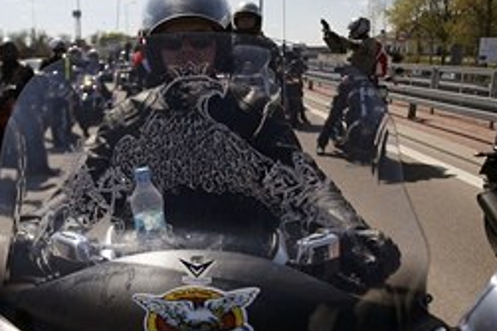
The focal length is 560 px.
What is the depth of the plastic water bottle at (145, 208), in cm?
152.6
